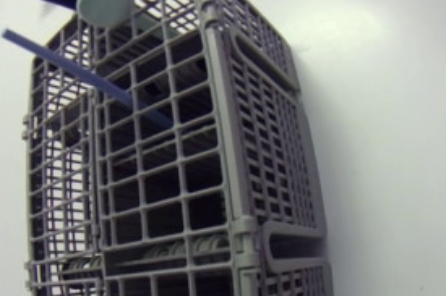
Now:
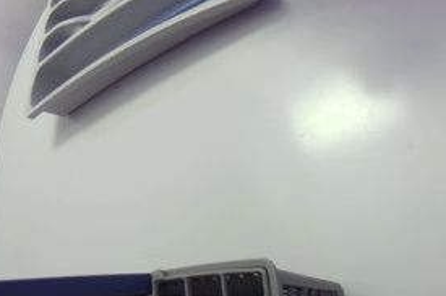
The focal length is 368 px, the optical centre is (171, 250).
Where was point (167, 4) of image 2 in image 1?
out of view
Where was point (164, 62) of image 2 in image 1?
out of view
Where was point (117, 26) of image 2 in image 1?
out of view
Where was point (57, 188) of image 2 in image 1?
hidden
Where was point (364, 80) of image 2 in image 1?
out of view
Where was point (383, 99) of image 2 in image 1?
out of view
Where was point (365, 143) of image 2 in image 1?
out of view
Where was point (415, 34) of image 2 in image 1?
out of view
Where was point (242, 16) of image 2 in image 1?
out of view
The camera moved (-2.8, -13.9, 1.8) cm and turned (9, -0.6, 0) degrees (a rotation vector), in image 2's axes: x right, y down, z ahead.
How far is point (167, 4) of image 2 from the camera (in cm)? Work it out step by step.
In image 1: out of view, so can't triangulate
Estimated depth ~ 36.5 cm
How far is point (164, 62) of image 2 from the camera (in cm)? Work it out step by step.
In image 1: out of view, so can't triangulate
Estimated depth ~ 37.4 cm
